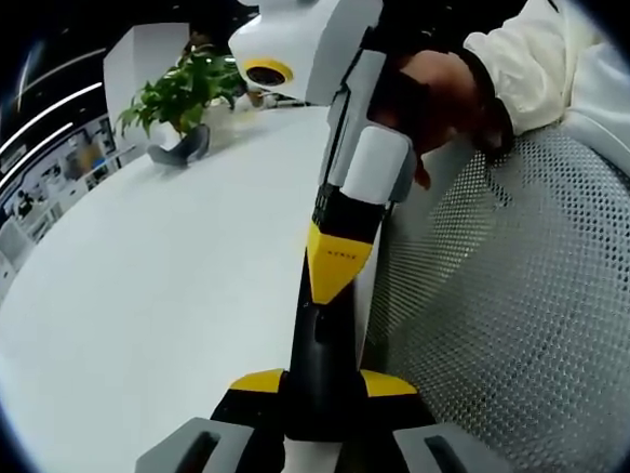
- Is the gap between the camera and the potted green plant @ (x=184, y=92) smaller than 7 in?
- no
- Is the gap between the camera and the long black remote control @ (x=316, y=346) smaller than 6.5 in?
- yes
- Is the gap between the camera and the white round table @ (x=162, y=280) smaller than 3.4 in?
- no
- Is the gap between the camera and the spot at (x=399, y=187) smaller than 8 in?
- yes
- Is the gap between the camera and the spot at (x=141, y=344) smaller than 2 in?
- no
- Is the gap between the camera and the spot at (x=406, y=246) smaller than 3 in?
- no
